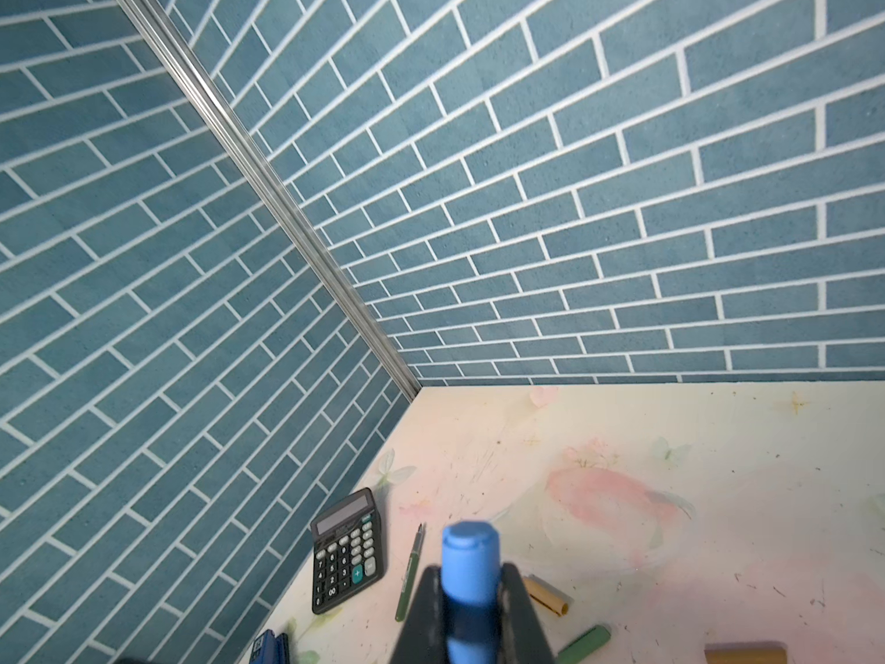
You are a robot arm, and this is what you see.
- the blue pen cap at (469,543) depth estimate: 80 mm.
